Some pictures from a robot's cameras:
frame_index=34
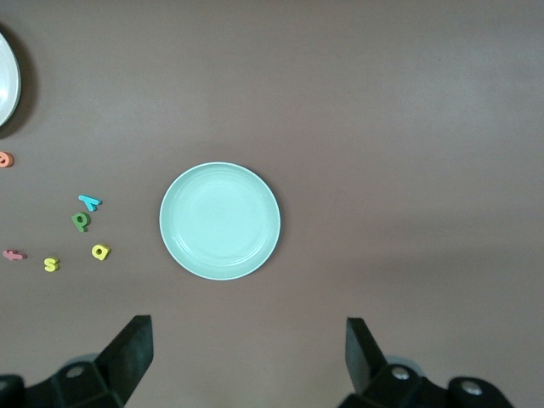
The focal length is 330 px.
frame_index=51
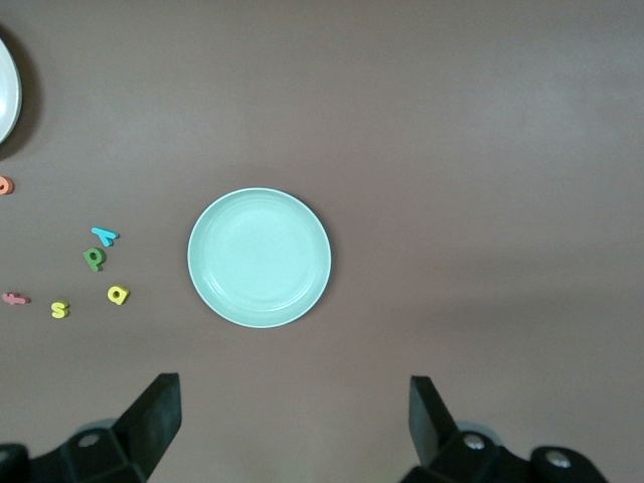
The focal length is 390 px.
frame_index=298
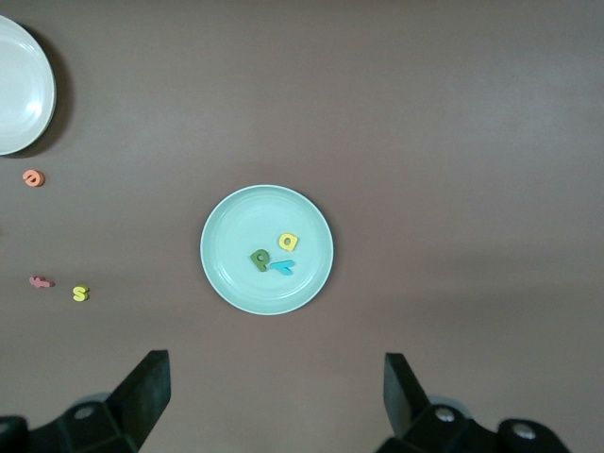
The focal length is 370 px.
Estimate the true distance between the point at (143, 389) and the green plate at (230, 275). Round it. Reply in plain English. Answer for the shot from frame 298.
It comes to 45 centimetres.
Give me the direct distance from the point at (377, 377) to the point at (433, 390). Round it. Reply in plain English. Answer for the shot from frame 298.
Roughly 9 centimetres in a straight line.
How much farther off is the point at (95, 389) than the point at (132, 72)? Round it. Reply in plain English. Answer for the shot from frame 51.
Estimated 8 centimetres.
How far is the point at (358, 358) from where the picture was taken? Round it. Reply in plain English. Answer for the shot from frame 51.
Depth: 59 centimetres.
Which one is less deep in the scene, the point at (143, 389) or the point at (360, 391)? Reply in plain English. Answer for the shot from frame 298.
The point at (143, 389), it seems.
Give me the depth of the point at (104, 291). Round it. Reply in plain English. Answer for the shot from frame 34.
The camera is 59 centimetres from the point at (104, 291).
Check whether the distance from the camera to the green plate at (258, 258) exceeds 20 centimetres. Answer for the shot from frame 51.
yes
